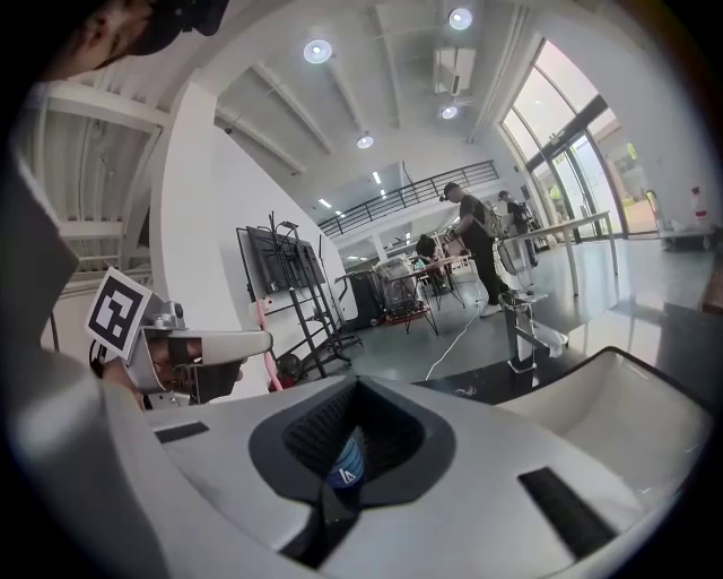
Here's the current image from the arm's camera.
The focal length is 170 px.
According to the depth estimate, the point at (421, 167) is 4.9 metres from the camera.
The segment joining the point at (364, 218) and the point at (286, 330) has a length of 5.0 metres.
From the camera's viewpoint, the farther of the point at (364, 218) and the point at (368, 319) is the point at (364, 218).
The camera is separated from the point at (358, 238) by 5.4 metres.
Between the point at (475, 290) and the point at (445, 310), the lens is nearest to the point at (445, 310).
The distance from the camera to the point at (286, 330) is 1.8 metres.
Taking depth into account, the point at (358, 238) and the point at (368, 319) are 3.4 metres apart.
